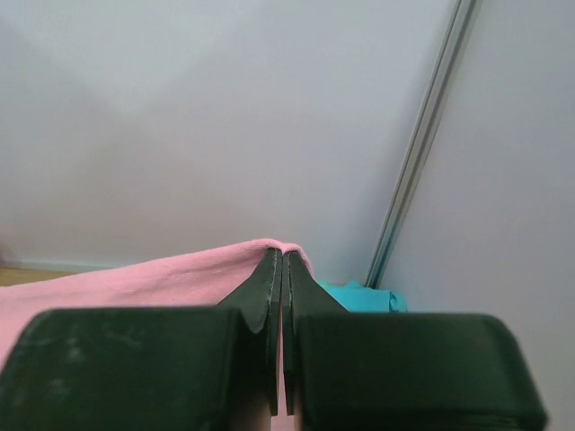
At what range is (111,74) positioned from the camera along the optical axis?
0.620 meters

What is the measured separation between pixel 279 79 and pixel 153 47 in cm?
22.3

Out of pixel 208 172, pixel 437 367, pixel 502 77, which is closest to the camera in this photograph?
pixel 437 367

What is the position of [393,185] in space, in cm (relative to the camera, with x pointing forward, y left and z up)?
(75.0, -22.4, 6.3)

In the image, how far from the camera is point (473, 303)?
0.488 m

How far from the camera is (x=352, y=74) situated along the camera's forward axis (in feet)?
2.039

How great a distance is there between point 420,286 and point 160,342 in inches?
27.22

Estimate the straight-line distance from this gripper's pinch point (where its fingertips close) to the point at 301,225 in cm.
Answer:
66.1

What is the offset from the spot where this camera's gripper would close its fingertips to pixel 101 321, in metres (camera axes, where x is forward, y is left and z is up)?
(-0.115, 0.016, 0.007)

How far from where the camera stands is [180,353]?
0.032m

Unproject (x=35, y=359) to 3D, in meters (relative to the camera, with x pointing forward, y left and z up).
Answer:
(0.032, 0.023, -0.013)

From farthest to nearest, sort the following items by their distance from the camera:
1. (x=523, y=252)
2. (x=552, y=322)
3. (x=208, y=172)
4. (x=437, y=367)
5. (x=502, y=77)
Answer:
(x=208, y=172) > (x=502, y=77) > (x=523, y=252) > (x=552, y=322) > (x=437, y=367)

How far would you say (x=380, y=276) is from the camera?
872 mm

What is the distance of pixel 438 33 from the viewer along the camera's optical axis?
1.922 feet

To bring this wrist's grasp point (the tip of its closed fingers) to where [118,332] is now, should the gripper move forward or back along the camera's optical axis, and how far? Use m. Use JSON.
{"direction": "back", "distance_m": 0.116}

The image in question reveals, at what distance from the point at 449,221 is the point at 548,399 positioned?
0.281 metres

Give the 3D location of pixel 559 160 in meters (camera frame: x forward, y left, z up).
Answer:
(0.364, -0.283, 0.057)

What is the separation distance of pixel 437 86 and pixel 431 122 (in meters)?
0.064

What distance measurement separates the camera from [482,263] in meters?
0.475

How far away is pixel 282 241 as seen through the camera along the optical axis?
83.3 cm

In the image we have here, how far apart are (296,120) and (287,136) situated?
3.4 cm

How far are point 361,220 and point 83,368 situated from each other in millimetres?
792

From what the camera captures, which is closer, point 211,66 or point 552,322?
point 552,322

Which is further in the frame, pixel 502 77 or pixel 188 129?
pixel 188 129

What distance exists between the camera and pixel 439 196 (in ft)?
2.009

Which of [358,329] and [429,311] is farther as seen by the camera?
[429,311]

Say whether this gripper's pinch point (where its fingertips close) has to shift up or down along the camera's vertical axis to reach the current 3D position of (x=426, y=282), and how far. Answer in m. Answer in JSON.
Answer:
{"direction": "down", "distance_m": 0.105}
